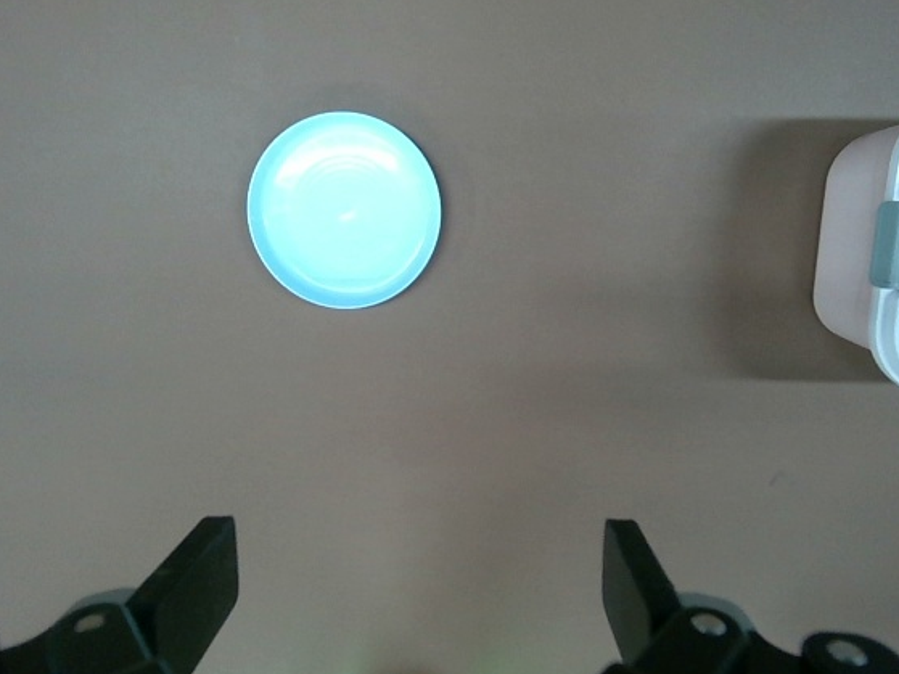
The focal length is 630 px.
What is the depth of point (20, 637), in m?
0.694
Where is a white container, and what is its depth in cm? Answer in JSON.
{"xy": [891, 275], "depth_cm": 46.1}
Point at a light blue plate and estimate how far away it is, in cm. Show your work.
Location: (344, 192)
Endpoints: (344, 113), (344, 308)
Span in the image = 308 - 113 = 195 px
Real span: about 18.5 cm
Depth = focal length * real span / span in the image = 630 * 18.5 / 195 = 59.8 cm
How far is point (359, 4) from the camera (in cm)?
57.7
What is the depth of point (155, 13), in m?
0.579
